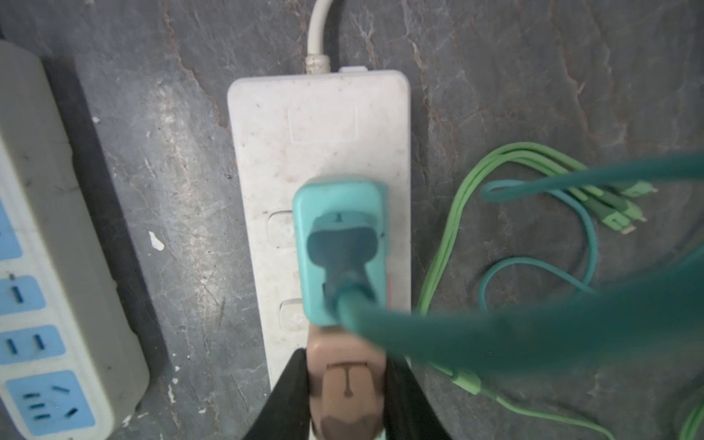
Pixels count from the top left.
Printing this photo line by line beginning at the top, would the square teal adapter plug seen at (339, 213) start printing later than the long white plastic power strip seen at (320, 125)?
yes

Is it correct to say that the tan rubbery plug seen at (345, 396) sits farther from the camera than the long white plastic power strip seen at (320, 125)?
no

Treated as a south-up map, would the square teal adapter plug seen at (339, 213) lie to the north of the tan rubbery plug seen at (345, 396)?
no

